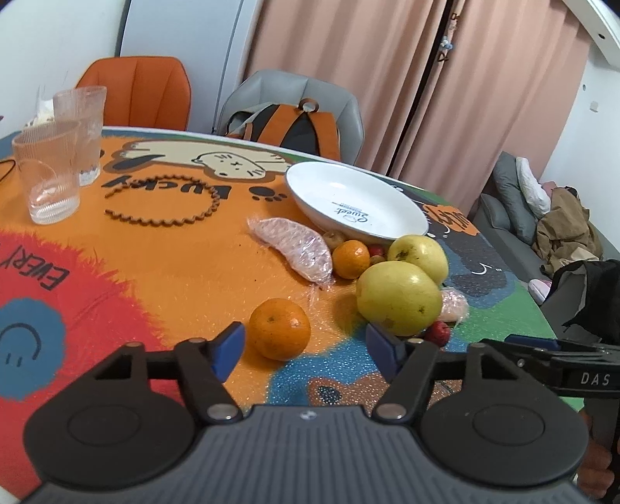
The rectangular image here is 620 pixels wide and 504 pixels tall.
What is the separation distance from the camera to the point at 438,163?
1.695m

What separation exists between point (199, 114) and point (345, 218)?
939 mm

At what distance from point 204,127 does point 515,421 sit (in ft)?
4.036

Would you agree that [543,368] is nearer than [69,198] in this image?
Yes

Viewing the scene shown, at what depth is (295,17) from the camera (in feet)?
3.726

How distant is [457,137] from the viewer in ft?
5.206

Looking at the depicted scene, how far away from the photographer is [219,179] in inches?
15.42

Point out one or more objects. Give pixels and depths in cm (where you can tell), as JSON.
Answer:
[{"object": "orange backpack", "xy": [291, 128], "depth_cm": 79.2}, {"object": "brown bead ring", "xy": [163, 204]}, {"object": "white plate", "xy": [357, 202], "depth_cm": 43.5}]

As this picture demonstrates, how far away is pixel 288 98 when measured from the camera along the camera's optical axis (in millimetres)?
869

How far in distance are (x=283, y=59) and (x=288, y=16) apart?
25.9 centimetres

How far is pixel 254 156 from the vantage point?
503 millimetres

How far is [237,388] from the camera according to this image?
6.70 inches

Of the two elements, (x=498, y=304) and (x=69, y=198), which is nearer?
(x=69, y=198)

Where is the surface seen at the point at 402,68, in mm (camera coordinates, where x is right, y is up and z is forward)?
(538, 1070, 1310)

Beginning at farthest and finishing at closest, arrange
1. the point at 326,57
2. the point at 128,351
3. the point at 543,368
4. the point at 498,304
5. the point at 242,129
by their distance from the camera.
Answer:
the point at 326,57
the point at 242,129
the point at 498,304
the point at 543,368
the point at 128,351

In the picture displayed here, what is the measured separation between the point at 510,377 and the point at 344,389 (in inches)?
5.52

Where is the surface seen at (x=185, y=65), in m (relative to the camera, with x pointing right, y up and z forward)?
(-0.475, 0.749, 0.868)

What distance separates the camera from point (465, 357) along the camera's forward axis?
0.084 meters
